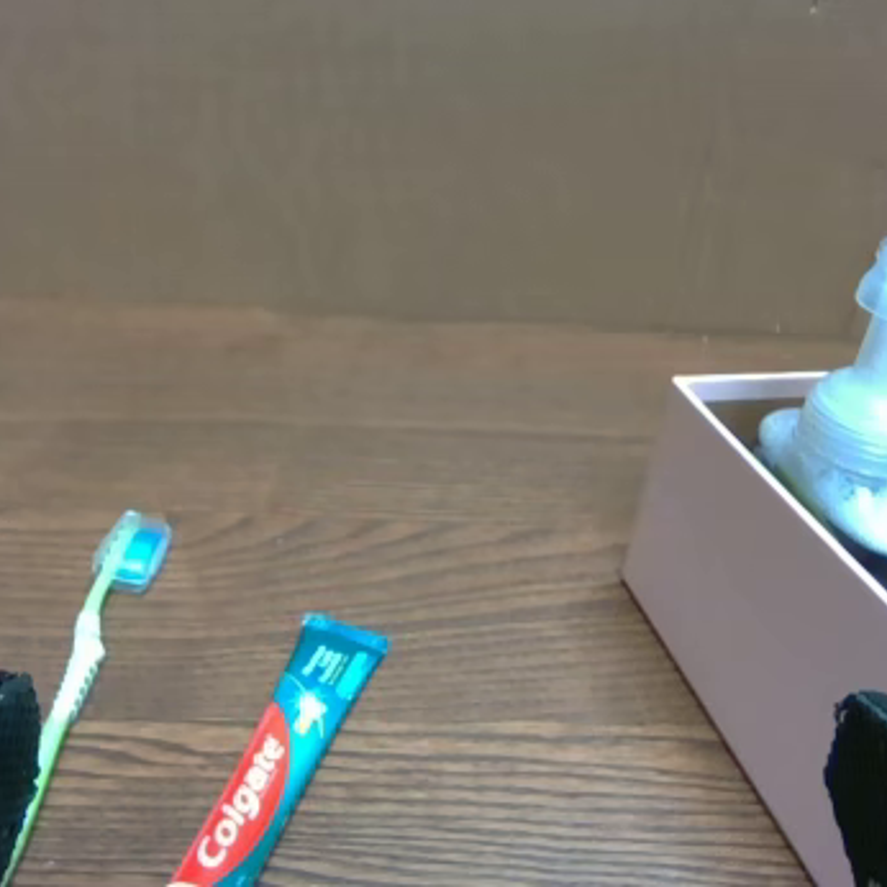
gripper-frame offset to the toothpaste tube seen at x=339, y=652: Left by 3.4 cm, then down by 14.2 cm, then forward by 17.5 cm.
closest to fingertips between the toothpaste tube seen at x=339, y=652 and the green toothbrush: The toothpaste tube.
